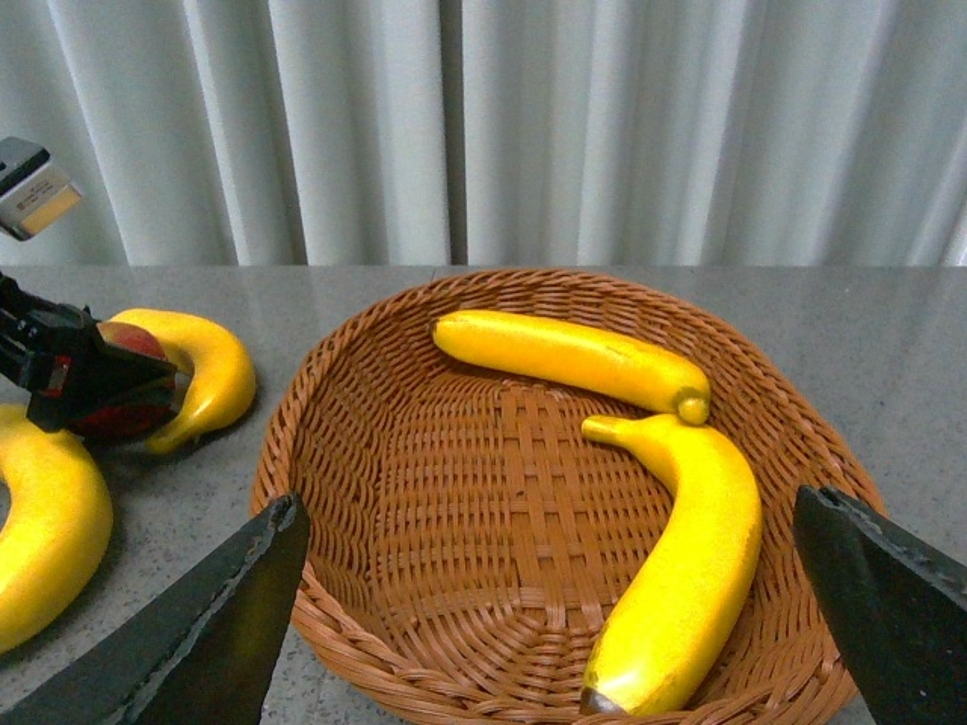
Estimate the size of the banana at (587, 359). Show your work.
Real span ≈ 17.8 cm
Opposite edges: (436, 318), (709, 393)
Apparent span = √((709 − 436)² + (393 − 318)²) = 283 px
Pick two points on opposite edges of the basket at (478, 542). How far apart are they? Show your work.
Real span ≈ 24.6 cm
Opposite edges: (253, 494), (880, 499)
Apparent span = √((880 − 253)² + (499 − 494)²) = 627 px
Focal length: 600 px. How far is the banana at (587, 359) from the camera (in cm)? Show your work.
Distance = focal length × real span / apparent span = 600 × 17.8 / 283 = 37.7 cm
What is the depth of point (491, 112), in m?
0.577
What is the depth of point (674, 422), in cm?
31.7
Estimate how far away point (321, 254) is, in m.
0.645
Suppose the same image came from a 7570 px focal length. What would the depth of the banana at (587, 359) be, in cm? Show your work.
Distance = focal length × real span / apparent span = 7570 × 17.8 / 283 = 476.1 cm
